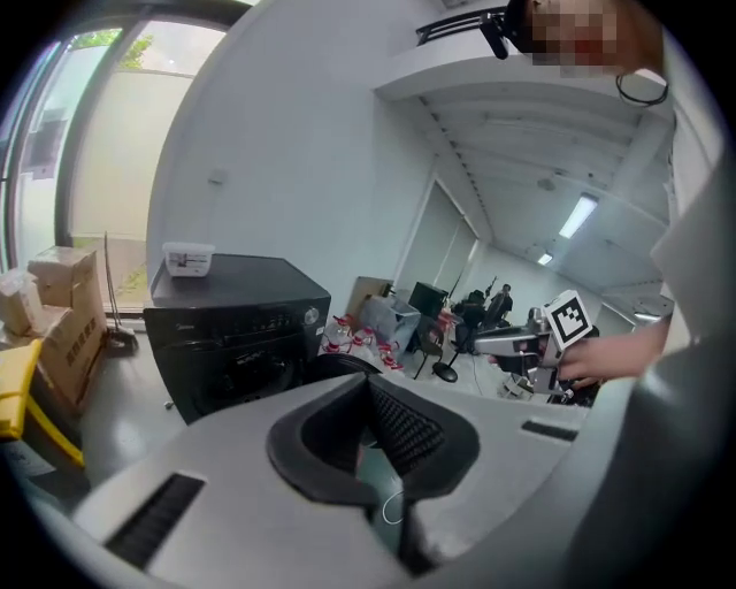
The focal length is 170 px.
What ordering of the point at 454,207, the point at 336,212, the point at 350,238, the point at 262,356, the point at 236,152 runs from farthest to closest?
the point at 454,207 > the point at 350,238 > the point at 336,212 > the point at 236,152 > the point at 262,356

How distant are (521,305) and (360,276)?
16.744 feet

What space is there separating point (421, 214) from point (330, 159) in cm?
129.6

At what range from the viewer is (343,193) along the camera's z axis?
4.200 ft

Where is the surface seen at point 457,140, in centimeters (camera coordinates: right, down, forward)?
(108.0, -181.1, 154.8)

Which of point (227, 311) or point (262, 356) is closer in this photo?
point (227, 311)

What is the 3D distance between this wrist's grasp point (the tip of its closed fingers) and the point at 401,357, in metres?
2.36

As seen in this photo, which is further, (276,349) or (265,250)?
(265,250)

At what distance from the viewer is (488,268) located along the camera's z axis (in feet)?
15.73

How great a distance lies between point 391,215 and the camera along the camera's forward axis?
5.661 ft

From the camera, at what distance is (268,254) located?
3.681 feet

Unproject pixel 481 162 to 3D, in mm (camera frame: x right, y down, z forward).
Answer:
(1508, -1705, 1729)

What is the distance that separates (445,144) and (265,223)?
2.20m

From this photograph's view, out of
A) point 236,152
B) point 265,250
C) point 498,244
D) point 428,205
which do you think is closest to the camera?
point 236,152

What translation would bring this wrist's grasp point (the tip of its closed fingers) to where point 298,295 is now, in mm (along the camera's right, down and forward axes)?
(-241, -42, 457)

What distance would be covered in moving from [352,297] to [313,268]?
1.919 ft

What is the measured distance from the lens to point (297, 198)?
107.6 centimetres

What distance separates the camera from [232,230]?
901 millimetres

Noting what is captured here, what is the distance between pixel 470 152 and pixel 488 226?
9.633 ft

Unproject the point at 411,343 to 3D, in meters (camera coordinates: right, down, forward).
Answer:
(0.648, 0.758, 2.446)

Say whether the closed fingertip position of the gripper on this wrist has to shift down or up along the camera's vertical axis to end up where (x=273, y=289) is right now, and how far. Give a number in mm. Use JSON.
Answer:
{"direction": "up", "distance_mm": 62}

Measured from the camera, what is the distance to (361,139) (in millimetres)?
1133

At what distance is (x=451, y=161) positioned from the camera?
1.86 m

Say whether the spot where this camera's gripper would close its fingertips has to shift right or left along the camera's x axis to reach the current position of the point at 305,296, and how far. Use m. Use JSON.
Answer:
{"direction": "left", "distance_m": 0.218}

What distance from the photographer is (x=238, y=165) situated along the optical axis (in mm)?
747

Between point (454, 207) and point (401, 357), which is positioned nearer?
point (401, 357)

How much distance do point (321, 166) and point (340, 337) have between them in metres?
1.25
